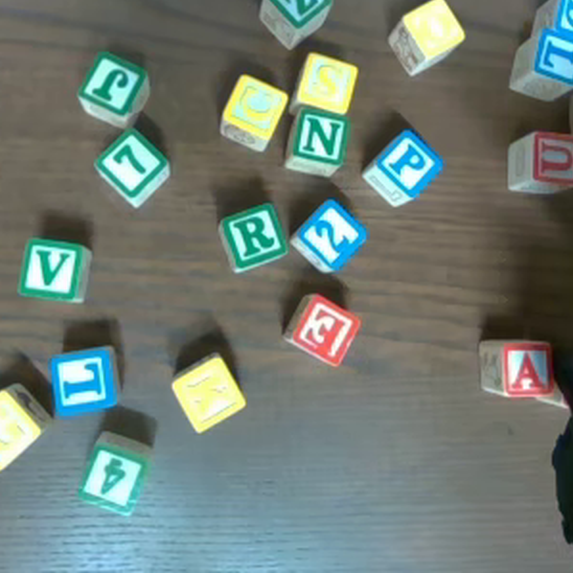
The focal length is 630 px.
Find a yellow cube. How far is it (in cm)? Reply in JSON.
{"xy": [206, 389], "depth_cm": 33.0}
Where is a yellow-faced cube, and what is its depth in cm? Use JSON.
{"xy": [10, 420], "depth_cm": 31.8}
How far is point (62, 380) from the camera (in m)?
0.323
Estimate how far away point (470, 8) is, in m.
0.407
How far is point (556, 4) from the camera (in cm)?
38.1
